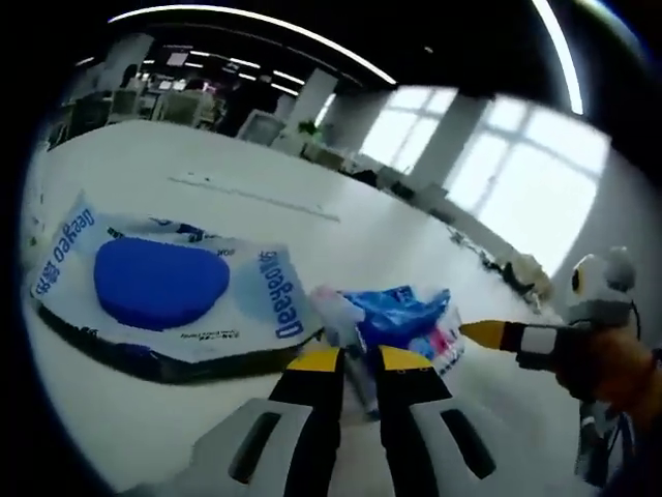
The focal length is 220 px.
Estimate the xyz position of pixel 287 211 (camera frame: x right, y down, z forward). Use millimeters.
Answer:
(-97, -64, 308)

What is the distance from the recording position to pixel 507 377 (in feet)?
0.64

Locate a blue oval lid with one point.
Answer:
(155,285)

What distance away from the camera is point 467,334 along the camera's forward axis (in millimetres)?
181

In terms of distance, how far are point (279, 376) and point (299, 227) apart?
0.683ft

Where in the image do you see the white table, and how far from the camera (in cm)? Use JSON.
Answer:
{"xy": [238, 207], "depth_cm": 24.9}

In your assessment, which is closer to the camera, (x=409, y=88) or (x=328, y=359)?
(x=328, y=359)

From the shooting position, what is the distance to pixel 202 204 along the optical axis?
0.689 ft

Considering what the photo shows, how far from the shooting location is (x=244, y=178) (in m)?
0.34

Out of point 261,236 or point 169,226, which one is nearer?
point 169,226

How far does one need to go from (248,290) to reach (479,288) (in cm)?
50.4

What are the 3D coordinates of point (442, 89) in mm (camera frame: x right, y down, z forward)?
(1474, -2736, 2647)

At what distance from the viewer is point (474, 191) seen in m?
2.22

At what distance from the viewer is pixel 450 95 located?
8.249ft

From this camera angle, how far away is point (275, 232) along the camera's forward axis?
0.24 metres

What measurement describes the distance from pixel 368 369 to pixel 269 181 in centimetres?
38.8

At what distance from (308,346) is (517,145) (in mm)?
2820

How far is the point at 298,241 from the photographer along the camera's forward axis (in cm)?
25.0

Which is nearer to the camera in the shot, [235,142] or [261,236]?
[261,236]
